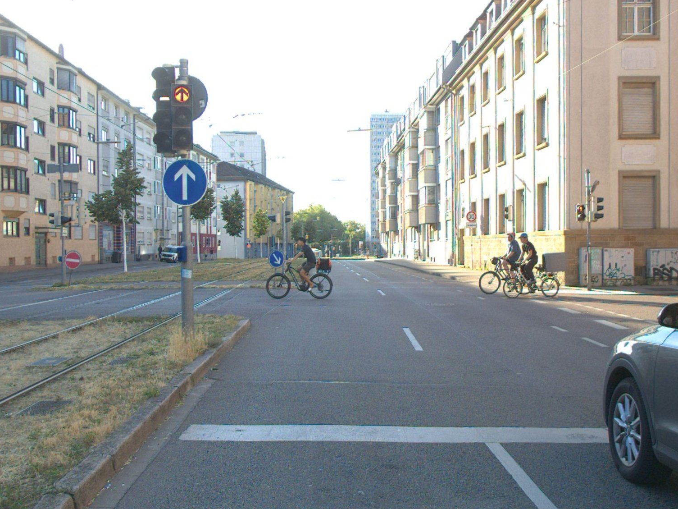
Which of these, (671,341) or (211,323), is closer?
(671,341)

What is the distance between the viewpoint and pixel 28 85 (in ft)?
168

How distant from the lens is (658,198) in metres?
27.6

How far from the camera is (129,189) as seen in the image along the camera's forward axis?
3870 cm

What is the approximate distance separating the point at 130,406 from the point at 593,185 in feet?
72.3

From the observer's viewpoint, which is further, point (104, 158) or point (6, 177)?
point (104, 158)

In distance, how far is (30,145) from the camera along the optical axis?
169 ft

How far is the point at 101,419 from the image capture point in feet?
18.9

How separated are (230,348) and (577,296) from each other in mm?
14223

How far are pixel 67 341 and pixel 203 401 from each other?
18.2 ft

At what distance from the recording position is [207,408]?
6.77 m

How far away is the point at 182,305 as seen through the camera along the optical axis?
59.3 feet

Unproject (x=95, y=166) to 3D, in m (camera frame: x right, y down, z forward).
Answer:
(-21.98, -7.55, 65.62)

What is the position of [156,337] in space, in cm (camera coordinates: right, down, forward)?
(-287, 125, 1139)

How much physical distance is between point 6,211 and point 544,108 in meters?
34.6

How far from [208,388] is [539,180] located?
83.0 ft

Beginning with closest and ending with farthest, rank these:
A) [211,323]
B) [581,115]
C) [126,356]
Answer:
[126,356] → [211,323] → [581,115]

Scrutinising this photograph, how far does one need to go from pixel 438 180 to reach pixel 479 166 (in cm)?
1352

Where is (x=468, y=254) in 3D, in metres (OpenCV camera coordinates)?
(7.92, -0.01, 44.42)

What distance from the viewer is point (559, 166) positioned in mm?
28134

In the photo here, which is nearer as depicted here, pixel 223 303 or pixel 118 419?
pixel 118 419

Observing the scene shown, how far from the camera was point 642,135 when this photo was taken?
90.1 feet

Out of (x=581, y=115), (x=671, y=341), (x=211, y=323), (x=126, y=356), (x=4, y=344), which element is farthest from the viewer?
(x=581, y=115)
